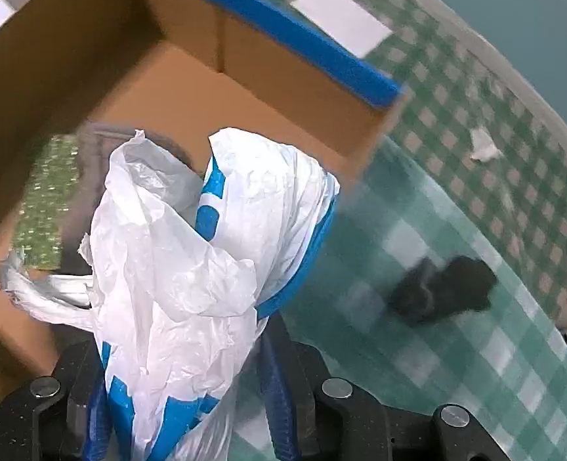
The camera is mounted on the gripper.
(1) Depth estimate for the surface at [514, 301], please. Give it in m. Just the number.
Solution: 0.328
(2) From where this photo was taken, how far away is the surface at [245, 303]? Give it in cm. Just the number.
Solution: 9.0
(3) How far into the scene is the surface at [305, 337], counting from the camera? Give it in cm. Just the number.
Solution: 29.3
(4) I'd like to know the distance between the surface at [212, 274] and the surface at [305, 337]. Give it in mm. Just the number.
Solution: 218
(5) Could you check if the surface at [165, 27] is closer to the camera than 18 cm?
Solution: No.
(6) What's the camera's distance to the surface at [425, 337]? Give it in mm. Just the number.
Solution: 308
